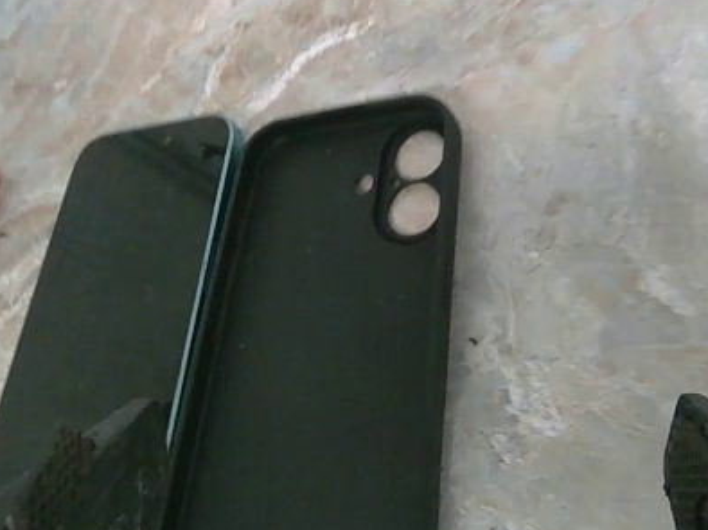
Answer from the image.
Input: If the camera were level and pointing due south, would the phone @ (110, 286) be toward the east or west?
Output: East
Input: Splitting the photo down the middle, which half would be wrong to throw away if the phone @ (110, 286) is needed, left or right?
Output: Left
